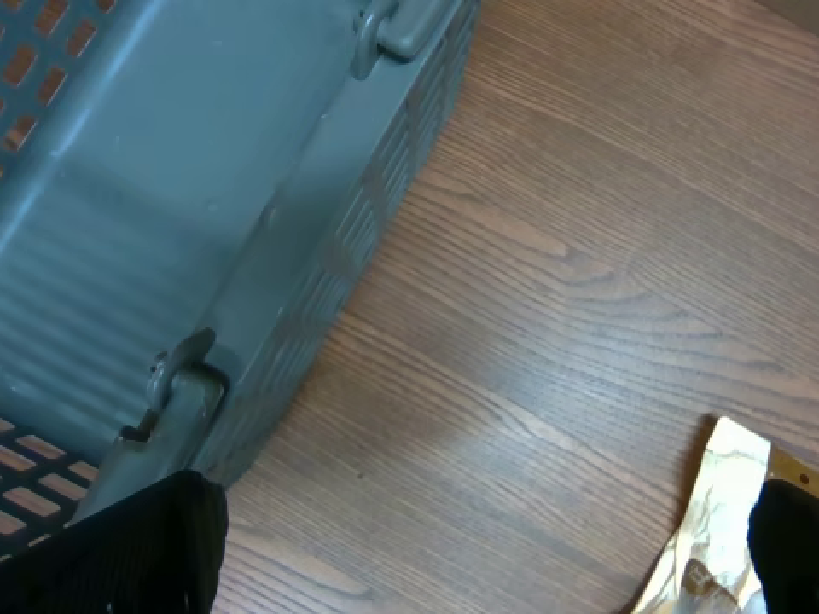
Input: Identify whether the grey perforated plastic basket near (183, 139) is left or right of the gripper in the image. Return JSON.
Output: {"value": "left"}
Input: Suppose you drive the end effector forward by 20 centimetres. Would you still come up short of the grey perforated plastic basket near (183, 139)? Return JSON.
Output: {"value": true}
